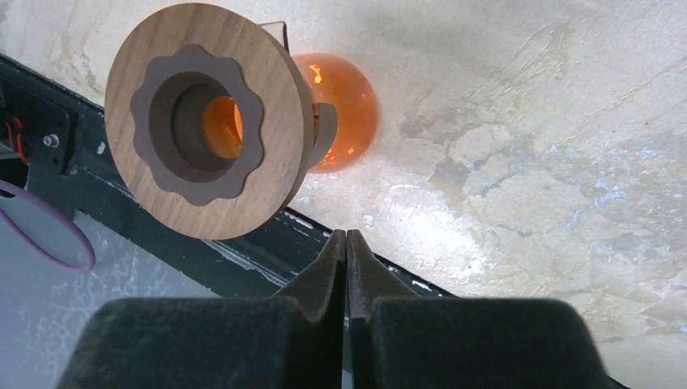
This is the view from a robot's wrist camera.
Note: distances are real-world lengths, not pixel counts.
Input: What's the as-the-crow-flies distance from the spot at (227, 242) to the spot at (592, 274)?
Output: 30.0 cm
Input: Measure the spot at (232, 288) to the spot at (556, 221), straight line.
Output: 28.1 cm
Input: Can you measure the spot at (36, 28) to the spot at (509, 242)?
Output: 47.5 cm
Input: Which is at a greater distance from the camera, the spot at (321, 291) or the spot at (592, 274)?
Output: The spot at (592, 274)
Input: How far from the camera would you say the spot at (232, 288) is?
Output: 33.4 cm
